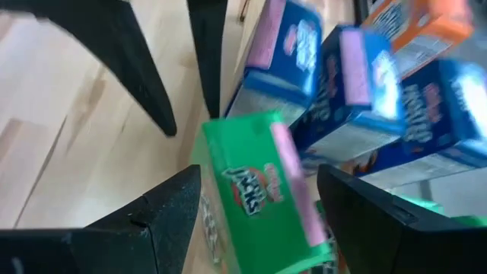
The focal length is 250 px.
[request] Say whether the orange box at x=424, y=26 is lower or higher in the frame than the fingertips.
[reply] In the frame, the orange box at x=424, y=26 appears higher than the fingertips.
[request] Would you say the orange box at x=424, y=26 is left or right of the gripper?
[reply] Right, I think.
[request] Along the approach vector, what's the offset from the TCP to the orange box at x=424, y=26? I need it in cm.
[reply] It's 12.9 cm.
